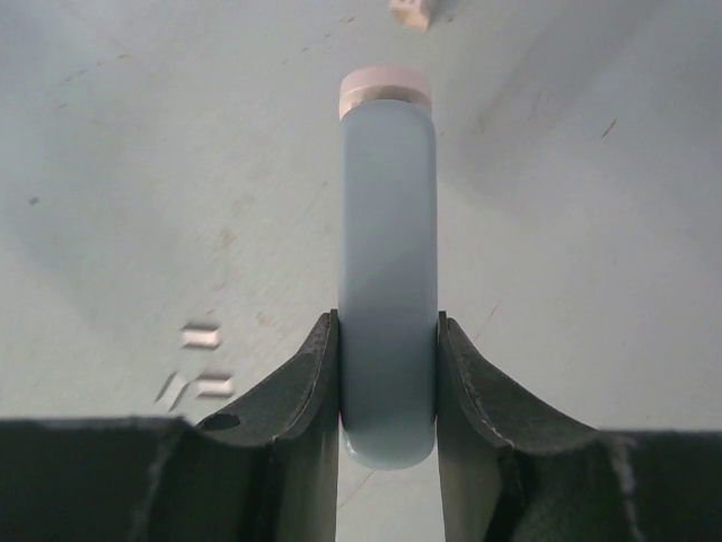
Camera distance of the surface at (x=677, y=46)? 23.0 cm
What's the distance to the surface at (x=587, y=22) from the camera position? 24.1 cm
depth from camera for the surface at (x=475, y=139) 26.6 cm
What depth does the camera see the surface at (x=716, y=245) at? 23.6 cm
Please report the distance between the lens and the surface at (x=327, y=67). 28.6 cm
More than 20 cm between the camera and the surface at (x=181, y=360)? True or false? true
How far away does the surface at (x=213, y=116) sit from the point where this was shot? 31.3 cm
